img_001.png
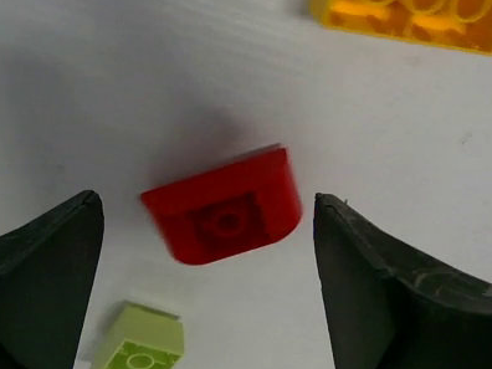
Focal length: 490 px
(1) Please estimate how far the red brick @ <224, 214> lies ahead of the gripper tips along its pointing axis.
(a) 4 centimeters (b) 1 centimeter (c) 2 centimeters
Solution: (c) 2 centimeters
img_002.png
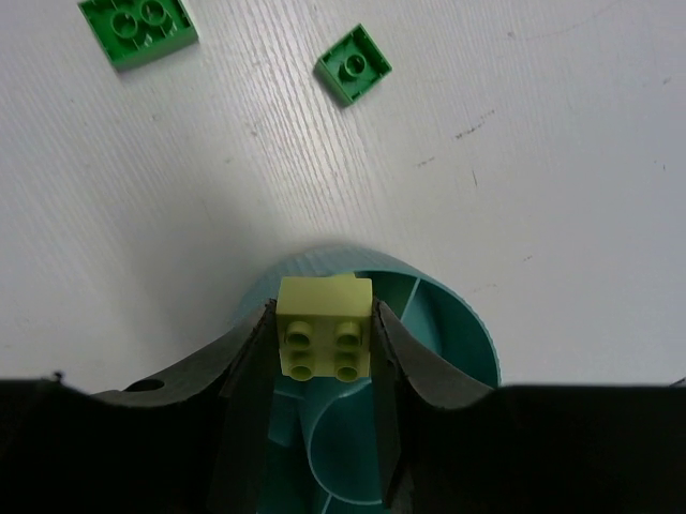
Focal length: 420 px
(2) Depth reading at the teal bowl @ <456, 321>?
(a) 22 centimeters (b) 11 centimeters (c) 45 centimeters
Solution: (a) 22 centimeters
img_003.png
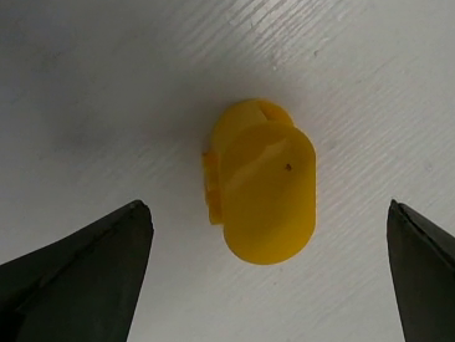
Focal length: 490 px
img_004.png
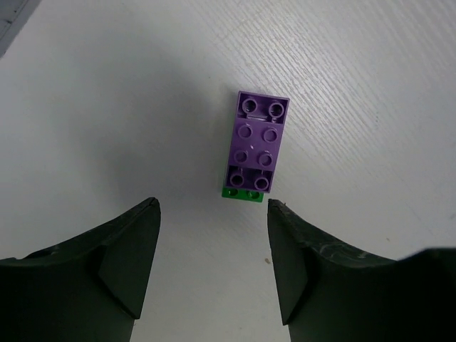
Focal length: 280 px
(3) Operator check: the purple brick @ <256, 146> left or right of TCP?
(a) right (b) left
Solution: (a) right
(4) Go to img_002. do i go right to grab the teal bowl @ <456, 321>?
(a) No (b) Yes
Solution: (b) Yes
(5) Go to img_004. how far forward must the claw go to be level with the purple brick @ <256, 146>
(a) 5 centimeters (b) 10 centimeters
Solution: (a) 5 centimeters
